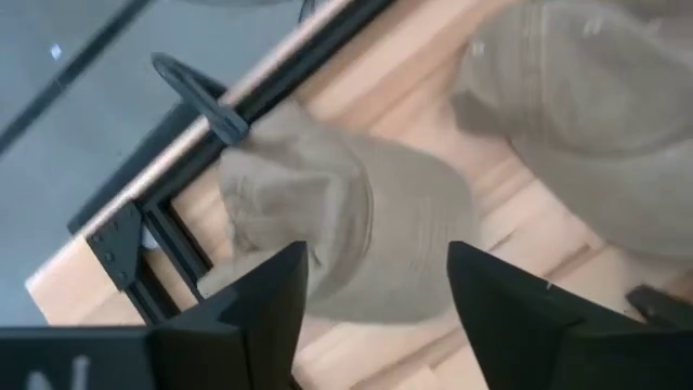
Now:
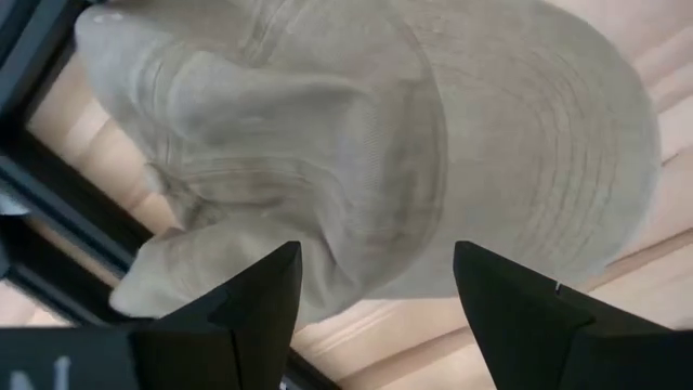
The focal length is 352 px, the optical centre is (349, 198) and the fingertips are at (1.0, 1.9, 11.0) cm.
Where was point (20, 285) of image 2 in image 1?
[132, 295]
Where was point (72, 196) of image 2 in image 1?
[184, 239]
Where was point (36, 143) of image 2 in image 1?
[174, 212]
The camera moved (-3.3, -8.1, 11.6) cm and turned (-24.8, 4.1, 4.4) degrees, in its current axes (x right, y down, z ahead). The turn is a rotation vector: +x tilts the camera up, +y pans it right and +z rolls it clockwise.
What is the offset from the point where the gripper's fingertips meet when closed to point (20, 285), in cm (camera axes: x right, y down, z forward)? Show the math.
Match in image 1: (132, 295)
Lens distortion: small
Corrected for the turn = (132, 295) rotated by (24.8, -4.1, -4.4) degrees = (106, 158)
Shift in y = 158 - 285 = -127 px
Pixels from centre = 158 - 198 = -40 px
Depth = (focal length * move down - pixels from centre * move ahead) / shift = (352 * (-8.1) - (-40) * 11.6) / (-127) = (-2851.2 - (-464)) / (-127) = -2387.2 / (-127) = 18.8 cm
Right of the camera ≈ -17.8 cm
Down from the camera ≈ 4.7 cm
Offset = (right, down, depth) - fingertips = (-17.8, 4.7, 18.8) - (1.0, 1.9, 11.0) = (-18.8, 2.8, 7.8) cm
Between the fingers? no
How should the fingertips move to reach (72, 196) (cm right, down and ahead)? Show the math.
Match in image 1: (184, 239)
Lens distortion: small
Corrected for the turn = (184, 239) rotated by (24.8, -4.1, -4.4) degrees = (143, 96)
Shift in y = 96 - 196 = -100 px
Pixels from centre = 96 - 198 = -102 px
Depth = (focal length * move down - pixels from centre * move ahead) / shift = (352 * (-8.1) - (-102) * 11.6) / (-100) = (-2851.2 - (-1183.2)) / (-100) = -1668 / (-100) = 16.7 cm
Right of the camera ≈ -13.4 cm
Down from the camera ≈ -0.1 cm
Offset = (right, down, depth) - fingertips = (-13.4, -0.1, 16.7) - (1.0, 1.9, 11.0) = (-14.4, -2.0, 5.7) cm
Between the fingers? no
